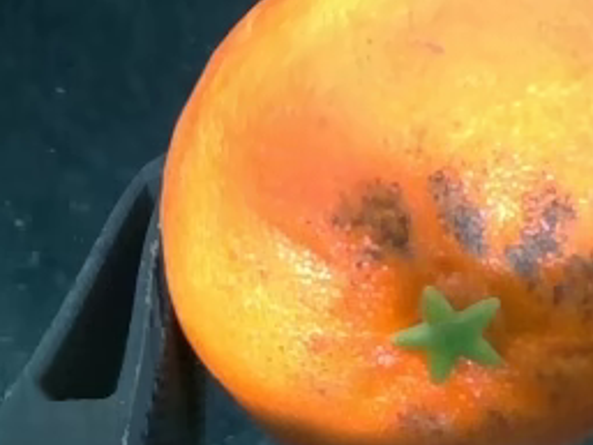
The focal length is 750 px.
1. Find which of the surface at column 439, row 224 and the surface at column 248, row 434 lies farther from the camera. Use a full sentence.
For the surface at column 439, row 224 versus the surface at column 248, row 434, the deeper object is the surface at column 248, row 434.
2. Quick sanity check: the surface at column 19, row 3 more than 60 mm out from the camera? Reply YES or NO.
YES
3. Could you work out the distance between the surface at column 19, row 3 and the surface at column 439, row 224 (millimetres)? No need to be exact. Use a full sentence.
The segment joining the surface at column 19, row 3 and the surface at column 439, row 224 has a length of 100 mm.
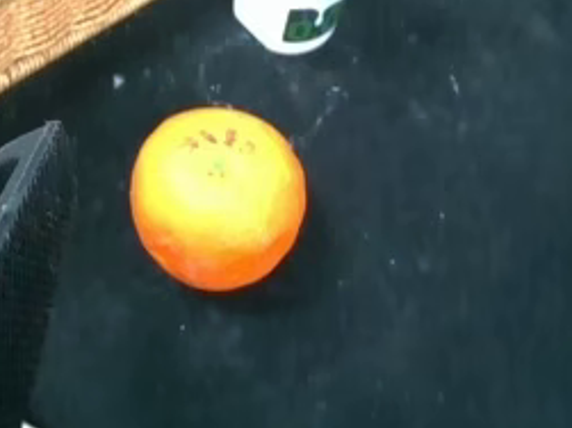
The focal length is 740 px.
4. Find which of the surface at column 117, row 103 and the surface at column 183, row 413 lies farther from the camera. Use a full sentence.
For the surface at column 117, row 103 versus the surface at column 183, row 413, the deeper object is the surface at column 117, row 103.
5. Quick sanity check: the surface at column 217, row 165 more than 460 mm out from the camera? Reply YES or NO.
NO
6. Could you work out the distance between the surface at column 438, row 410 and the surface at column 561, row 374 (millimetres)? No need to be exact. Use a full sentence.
The segment joining the surface at column 438, row 410 and the surface at column 561, row 374 has a length of 62 mm.
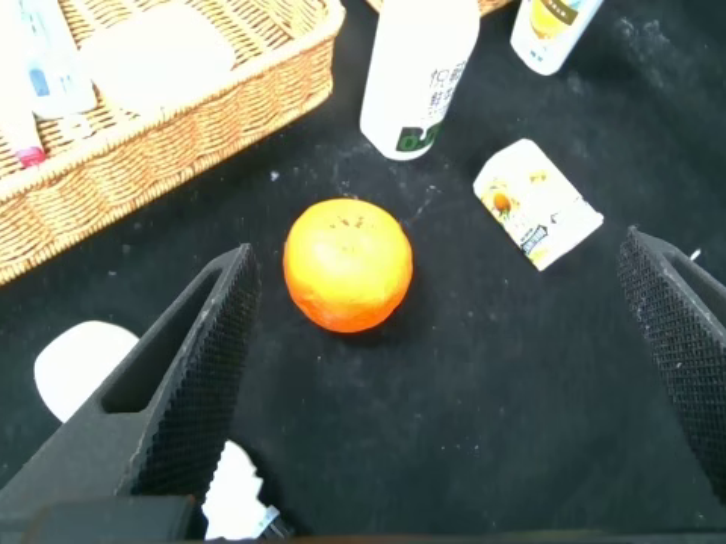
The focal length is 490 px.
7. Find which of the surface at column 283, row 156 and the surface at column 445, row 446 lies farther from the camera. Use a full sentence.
For the surface at column 283, row 156 versus the surface at column 445, row 446, the deeper object is the surface at column 283, row 156.
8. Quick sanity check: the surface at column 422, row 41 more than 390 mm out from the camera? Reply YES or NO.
NO
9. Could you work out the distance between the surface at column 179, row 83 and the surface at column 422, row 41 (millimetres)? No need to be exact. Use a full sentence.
The segment joining the surface at column 179, row 83 and the surface at column 422, row 41 has a length of 168 mm.
